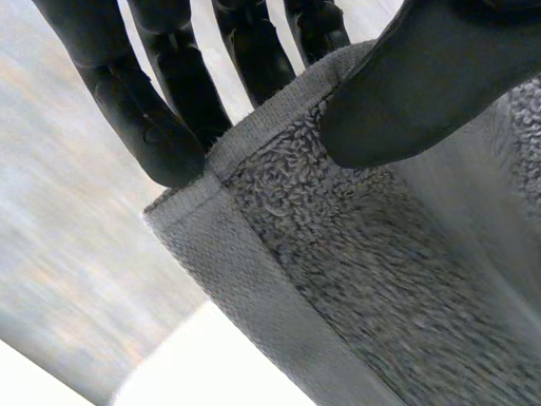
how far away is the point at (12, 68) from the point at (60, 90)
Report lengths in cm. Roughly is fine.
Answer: about 6 cm
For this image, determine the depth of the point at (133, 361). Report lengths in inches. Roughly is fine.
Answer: about 26 in
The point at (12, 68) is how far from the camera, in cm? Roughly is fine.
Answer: about 54 cm
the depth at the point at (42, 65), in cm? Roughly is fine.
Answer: about 55 cm
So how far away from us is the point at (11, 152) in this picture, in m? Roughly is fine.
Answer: about 0.56 m
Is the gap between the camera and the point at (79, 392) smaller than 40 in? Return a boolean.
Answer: true
